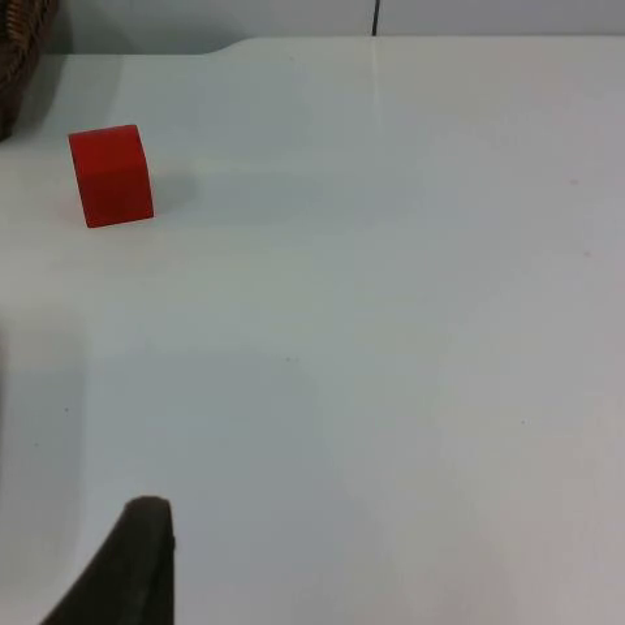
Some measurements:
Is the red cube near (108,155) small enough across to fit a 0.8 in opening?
no
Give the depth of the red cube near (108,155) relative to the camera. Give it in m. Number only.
0.537
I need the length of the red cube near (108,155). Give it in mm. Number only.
65
